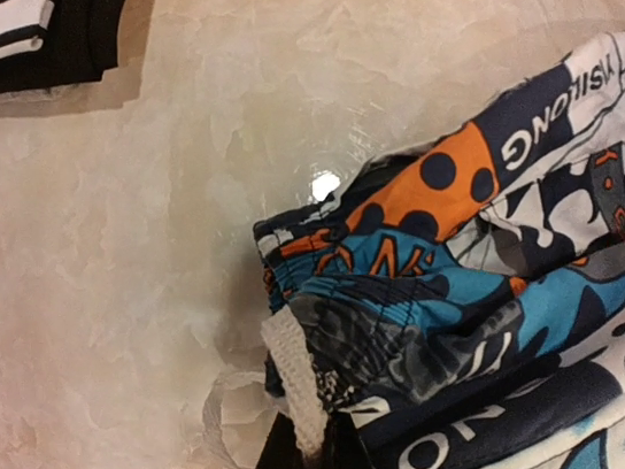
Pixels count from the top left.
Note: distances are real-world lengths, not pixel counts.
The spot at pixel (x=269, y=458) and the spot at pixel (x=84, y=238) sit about 14.9 cm from each other.
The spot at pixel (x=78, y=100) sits 16.8 cm from the camera.
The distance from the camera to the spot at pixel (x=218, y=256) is 17.0 cm.
